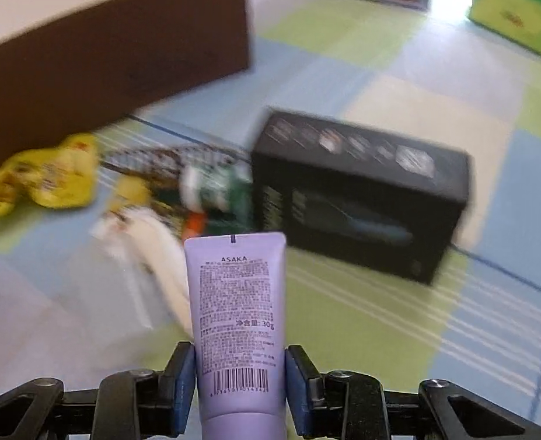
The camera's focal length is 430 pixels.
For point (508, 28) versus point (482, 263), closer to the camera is point (482, 263).
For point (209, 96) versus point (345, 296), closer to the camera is point (345, 296).
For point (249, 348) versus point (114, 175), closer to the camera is point (249, 348).
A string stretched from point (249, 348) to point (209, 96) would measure 31 cm.
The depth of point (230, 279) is 14 cm.
